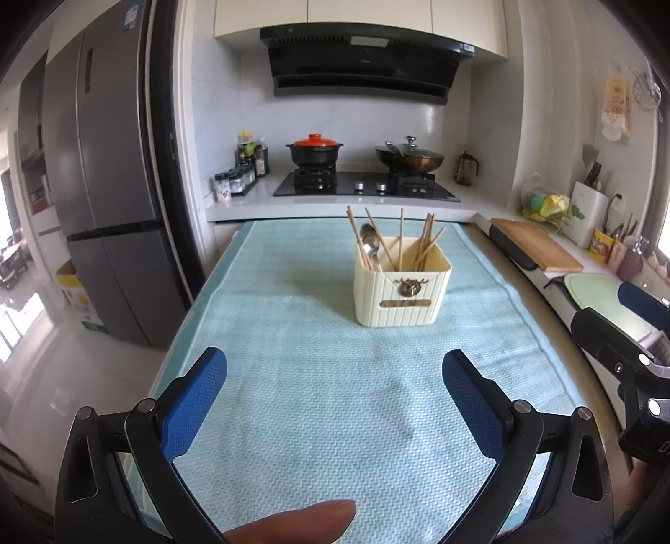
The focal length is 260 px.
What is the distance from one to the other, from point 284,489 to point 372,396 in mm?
192

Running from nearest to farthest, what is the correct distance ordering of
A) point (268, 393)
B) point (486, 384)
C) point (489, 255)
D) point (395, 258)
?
point (486, 384) → point (268, 393) → point (395, 258) → point (489, 255)

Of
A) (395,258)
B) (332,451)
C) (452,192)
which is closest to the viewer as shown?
(332,451)

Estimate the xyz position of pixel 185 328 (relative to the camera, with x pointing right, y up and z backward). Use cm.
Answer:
(-30.3, -10.5, -46.5)

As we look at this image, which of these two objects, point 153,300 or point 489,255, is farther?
point 153,300

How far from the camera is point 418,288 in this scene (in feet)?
1.393

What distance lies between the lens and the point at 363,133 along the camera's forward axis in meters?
1.240

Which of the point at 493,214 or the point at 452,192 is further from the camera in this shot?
the point at 452,192

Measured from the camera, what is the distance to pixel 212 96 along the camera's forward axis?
0.778 m

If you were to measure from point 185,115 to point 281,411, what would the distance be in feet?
2.866

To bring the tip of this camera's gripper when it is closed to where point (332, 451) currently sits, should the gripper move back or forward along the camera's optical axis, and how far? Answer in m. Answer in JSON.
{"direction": "forward", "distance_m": 0.156}

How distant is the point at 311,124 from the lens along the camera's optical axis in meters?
1.209

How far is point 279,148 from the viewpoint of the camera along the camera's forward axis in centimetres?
127.6

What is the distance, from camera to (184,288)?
998mm

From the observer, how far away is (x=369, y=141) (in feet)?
4.152

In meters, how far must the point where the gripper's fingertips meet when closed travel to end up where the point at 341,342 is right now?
0.333

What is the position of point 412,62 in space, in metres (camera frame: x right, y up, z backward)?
(0.372, 1.009, -0.856)

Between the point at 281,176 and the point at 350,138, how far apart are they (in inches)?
16.89

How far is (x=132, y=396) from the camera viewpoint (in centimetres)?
99.3

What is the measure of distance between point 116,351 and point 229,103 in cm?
165.2

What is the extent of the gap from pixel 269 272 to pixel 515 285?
66.5 cm

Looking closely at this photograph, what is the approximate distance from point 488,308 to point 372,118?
3.781 ft

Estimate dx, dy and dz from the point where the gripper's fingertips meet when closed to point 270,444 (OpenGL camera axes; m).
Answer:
(-0.084, -0.193, -0.162)

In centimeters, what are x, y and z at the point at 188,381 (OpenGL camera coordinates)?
(-5.3, -3.9, -7.9)

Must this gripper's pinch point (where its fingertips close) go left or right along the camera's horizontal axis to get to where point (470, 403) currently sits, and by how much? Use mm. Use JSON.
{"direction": "right", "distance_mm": 52}

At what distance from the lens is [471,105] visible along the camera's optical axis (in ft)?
3.536
